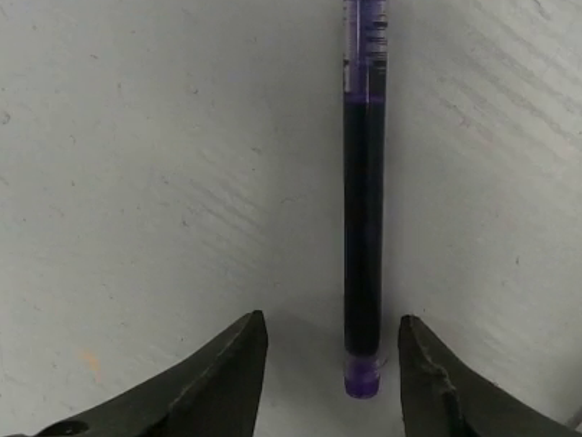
How far away from the viewer does pixel (x=476, y=247) sit? Tell me briefly.
=> It's about 13.8 centimetres away.
what's the gap in depth from pixel (x=461, y=10) to pixel (x=244, y=293)
Tell me briefly.
=> Around 2.7 centimetres, I think.
What is the depth value of pixel (x=332, y=201)? Tell me briefly.
=> About 14.1 centimetres.
What's the camera's distance to pixel (x=235, y=20)? Tell me briefly.
=> About 13.3 centimetres.
Camera-to-pixel (x=434, y=270) range? Tell me briefly.
=> It's about 14.1 centimetres away.
So is pixel (x=500, y=320) further from the camera than 30 centimetres, would you say? Write 1 for yes and 0 for no.
=> 0
What's the 3D distance pixel (x=461, y=10) to pixel (x=332, y=201)? Tell me briefly.
=> It's about 5.2 centimetres.
